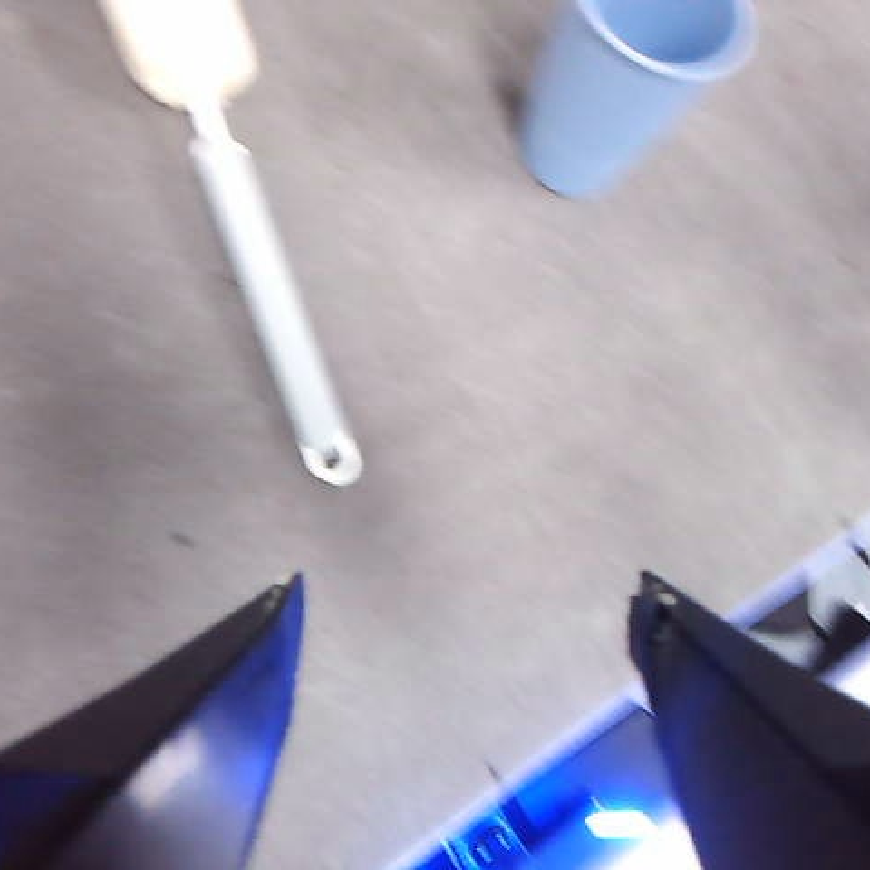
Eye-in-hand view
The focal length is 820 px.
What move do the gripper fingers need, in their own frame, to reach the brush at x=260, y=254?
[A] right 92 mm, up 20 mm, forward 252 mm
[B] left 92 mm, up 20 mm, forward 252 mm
B
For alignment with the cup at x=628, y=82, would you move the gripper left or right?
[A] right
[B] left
A
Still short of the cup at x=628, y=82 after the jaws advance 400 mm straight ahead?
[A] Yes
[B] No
B
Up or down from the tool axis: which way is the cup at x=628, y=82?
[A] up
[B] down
A
